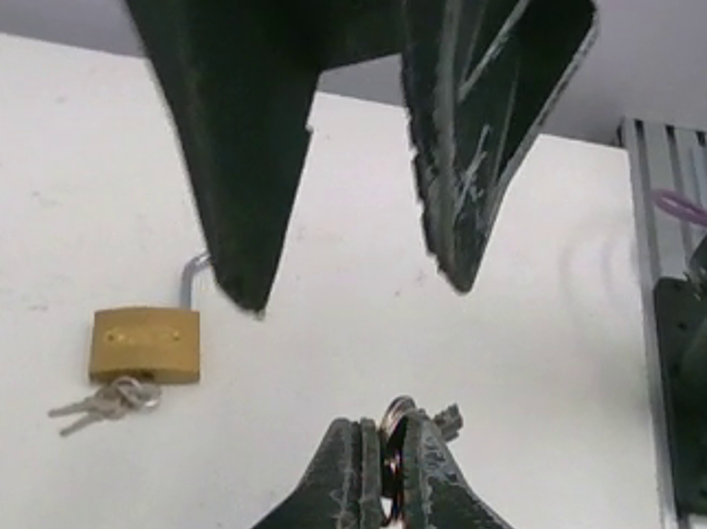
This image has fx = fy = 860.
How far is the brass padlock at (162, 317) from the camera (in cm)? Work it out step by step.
True size ≈ 6.3 cm
Edge pixels: (98, 312), (199, 321)
Size in the image = sqrt((199 - 98)^2 + (321 - 312)^2) = 101 px
Distance from the camera = focal length * true size / size in the image = 860 * 6.3 / 101 = 53.6 cm
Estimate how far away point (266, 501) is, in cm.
49.7
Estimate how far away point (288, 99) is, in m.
0.212
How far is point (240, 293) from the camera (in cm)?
19.0
